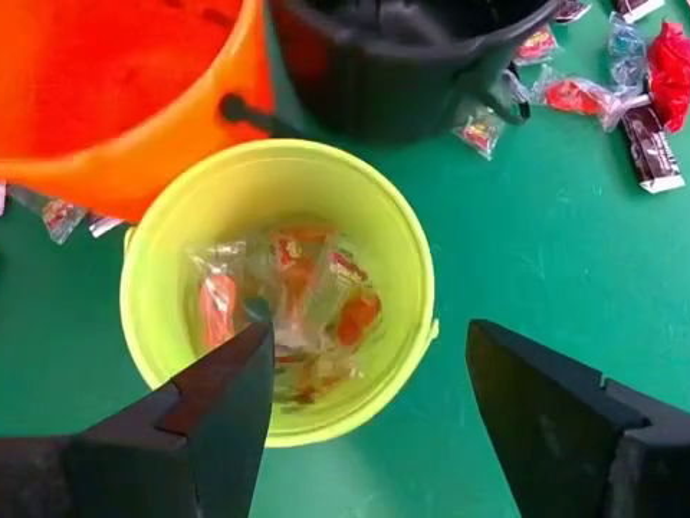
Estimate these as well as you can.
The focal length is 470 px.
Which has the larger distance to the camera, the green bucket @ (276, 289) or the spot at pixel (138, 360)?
The green bucket @ (276, 289) is the farther one.
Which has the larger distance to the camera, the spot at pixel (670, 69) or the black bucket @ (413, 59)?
The spot at pixel (670, 69) is the farther one.
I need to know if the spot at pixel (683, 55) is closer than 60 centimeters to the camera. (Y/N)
Y
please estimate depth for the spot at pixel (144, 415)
Looks like 6.3 centimeters.
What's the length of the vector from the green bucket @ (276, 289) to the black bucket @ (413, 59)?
14.6 centimeters
